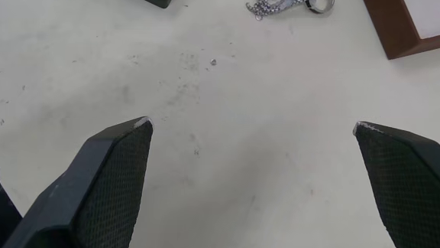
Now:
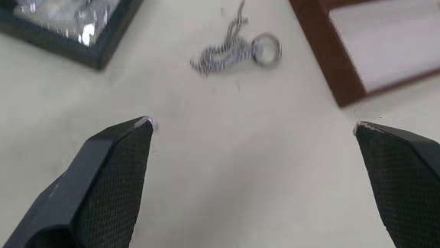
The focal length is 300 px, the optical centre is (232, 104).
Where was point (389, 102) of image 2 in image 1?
[439, 58]
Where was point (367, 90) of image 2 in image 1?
[420, 41]
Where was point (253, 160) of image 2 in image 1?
[304, 99]
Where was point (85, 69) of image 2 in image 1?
[151, 3]
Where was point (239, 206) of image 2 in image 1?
[289, 139]
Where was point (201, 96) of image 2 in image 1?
[256, 37]
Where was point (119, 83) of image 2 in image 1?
[181, 19]
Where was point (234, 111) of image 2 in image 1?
[287, 53]
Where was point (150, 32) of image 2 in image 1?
out of view
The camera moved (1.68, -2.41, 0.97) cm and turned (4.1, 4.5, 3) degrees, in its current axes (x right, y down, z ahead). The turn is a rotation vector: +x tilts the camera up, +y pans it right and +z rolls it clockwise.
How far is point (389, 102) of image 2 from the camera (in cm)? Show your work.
In image 1: (439, 58)
Lens distortion: too large to triangulate
Estimated depth: about 21.9 cm
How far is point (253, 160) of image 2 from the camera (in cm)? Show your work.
In image 1: (304, 99)
Lens distortion: small
Corrected for the turn = (304, 99) rotated by (-4.1, -4.5, -3) degrees = (280, 117)
Shift in y = 117 - 160 = -43 px
Pixels from centre = 117 - 104 = 13 px
Depth = (focal length * move down - pixels from centre * move ahead) / shift = (300 * (-2.41) - 13 * 0.97) / (-43) = (-723 - 12.61) / (-43) = -735.61 / (-43) = 17.1 cm
